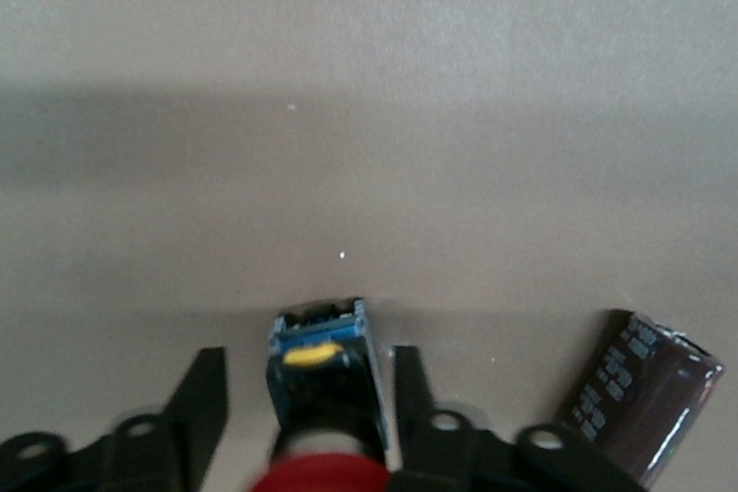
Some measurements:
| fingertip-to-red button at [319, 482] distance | 5 cm |
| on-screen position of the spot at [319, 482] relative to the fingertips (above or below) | below |
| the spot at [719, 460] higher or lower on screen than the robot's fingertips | lower |
